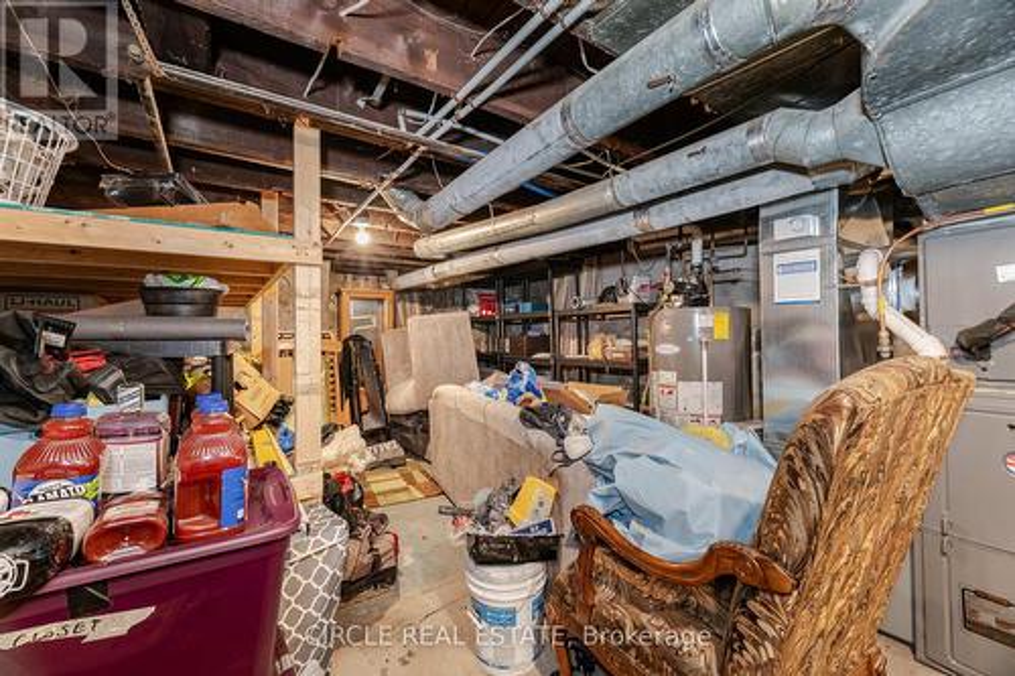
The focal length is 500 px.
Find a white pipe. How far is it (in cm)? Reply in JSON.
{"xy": [636, 224], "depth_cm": 248.1}
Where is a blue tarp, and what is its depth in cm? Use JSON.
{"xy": [674, 484], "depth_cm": 148.8}
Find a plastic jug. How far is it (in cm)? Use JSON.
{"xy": [212, 476], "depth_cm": 98.8}
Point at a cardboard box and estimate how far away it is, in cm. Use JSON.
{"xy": [585, 394], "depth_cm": 294.0}
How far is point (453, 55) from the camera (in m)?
1.665
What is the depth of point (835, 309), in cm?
202.1
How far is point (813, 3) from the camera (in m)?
1.150
